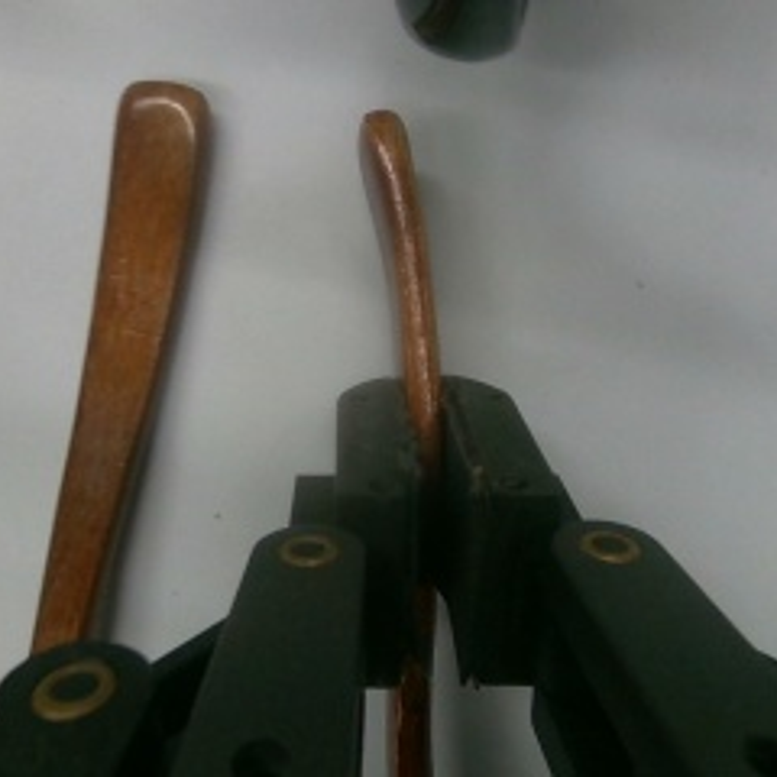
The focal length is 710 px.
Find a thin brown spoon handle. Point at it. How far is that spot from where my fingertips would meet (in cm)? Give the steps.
Where the fingertips would meet: pixel (412, 431), depth ≈ 11.2 cm
Thin brown spoon handle: pixel (163, 111), depth ≈ 11.5 cm
Ahead = object depth - fingertip depth = 11.5 - 11.2 = 0.3 cm
Right of the fingertips ≈ -4.0 cm
Down from the fingertips ≈ -5.2 cm
Total distance = √(ahead² + right² + down²) = √(0.3² + (-4.0)² + (-5.2)²) = 6.6 cm
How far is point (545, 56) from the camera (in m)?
0.11
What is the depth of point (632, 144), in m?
0.11
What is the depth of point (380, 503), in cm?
7.3
